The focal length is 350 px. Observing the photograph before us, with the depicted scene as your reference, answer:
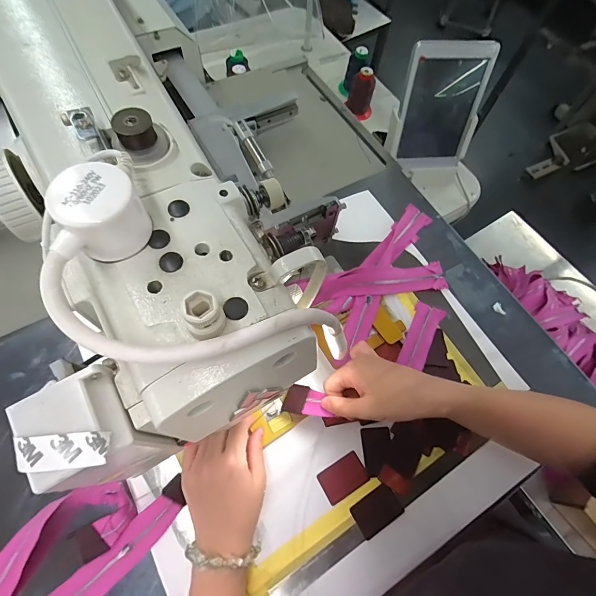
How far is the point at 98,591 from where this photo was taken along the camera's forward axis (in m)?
0.333

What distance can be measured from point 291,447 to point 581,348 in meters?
0.653

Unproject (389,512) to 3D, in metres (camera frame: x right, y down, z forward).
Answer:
(0.099, 0.232, 0.376)

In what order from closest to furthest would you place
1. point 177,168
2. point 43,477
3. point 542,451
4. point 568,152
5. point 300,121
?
1. point 43,477
2. point 177,168
3. point 542,451
4. point 300,121
5. point 568,152

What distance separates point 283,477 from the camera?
1.251 ft

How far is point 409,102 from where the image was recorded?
2.058 feet

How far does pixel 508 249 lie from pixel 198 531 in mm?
934

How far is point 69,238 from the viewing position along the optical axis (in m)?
0.167

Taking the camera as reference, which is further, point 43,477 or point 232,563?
point 232,563

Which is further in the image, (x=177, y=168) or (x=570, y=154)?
(x=570, y=154)

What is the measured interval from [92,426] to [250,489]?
0.682ft

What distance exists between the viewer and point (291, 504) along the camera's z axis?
1.227 feet

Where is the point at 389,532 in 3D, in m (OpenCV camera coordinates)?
(0.100, 0.256, 0.380)

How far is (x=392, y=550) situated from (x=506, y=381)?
0.245 metres

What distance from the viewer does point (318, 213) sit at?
0.412m

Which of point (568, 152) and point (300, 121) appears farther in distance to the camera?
point (568, 152)

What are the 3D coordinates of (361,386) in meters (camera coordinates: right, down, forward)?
(0.063, 0.089, 0.349)

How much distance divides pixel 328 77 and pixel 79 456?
1.000 m

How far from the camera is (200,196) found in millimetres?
212

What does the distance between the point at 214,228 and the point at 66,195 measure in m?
0.072

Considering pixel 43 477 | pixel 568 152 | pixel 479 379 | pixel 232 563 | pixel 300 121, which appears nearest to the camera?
pixel 43 477

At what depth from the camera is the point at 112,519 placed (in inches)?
13.20

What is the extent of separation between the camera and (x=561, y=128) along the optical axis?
2.033m
